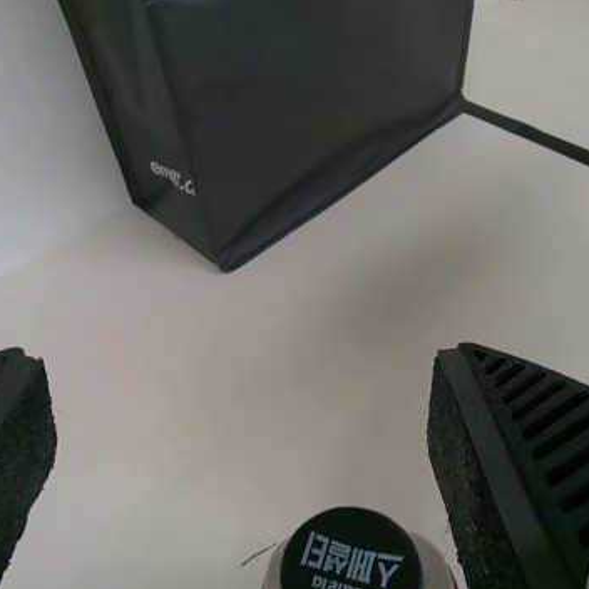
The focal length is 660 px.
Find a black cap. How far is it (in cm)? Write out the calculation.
Location: (348, 563)
Edge pixels: (281, 588), (420, 588)
Span in pixels = 420 - 281 = 139 px
Actual span ≈ 3.6 cm
Distance = focal length * actual span / span in pixels = 660 * 3.6 / 139 = 17.1 cm
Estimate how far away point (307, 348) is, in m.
0.436
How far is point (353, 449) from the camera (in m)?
0.382
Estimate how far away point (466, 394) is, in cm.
10.6
